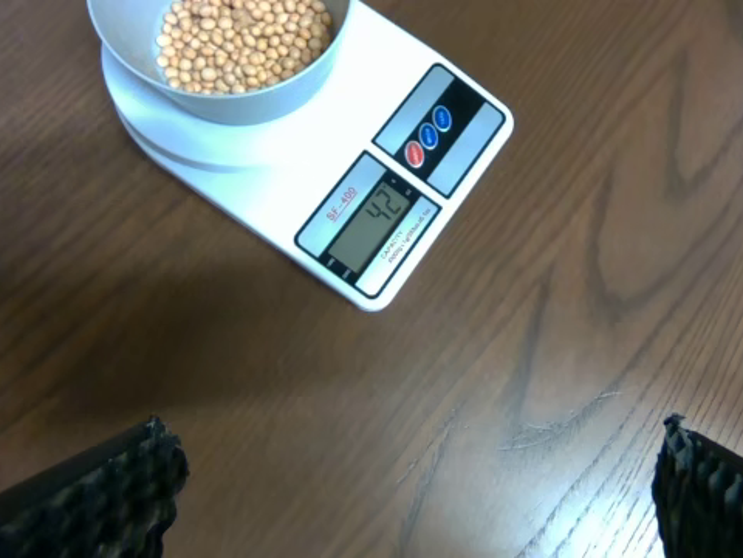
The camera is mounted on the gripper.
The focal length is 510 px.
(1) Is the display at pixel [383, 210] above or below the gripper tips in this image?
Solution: Above
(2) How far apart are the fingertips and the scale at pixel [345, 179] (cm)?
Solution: ~21.0 centimeters
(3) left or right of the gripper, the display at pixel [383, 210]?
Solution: Left
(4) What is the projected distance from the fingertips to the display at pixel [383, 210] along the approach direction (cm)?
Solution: ~20.0 centimeters
